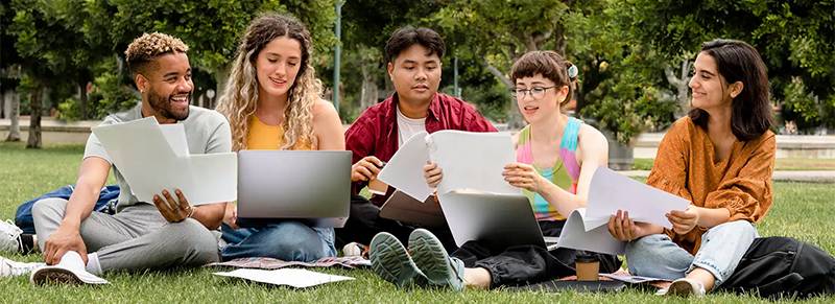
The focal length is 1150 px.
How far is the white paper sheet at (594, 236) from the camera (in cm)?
415.2
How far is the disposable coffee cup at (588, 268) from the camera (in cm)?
433.2
